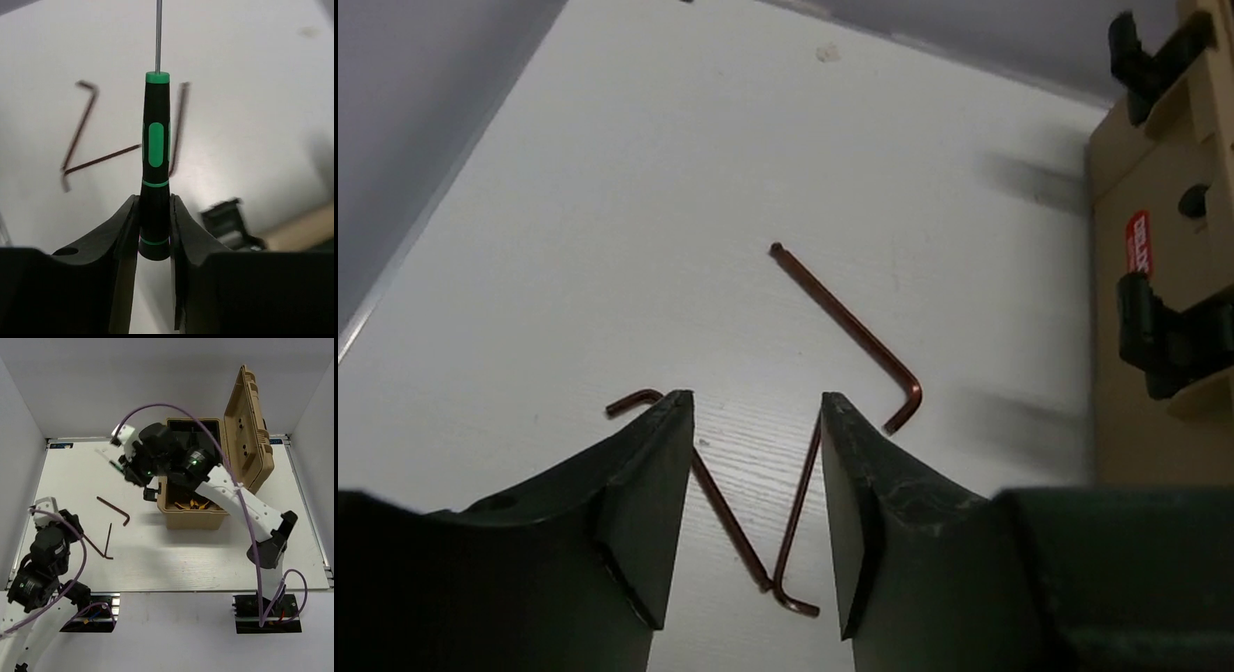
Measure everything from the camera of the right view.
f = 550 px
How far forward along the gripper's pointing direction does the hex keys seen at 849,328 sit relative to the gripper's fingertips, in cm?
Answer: Approximately 20.6 centimetres.
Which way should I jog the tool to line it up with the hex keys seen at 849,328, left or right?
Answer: Right for the hex keys seen at 849,328.
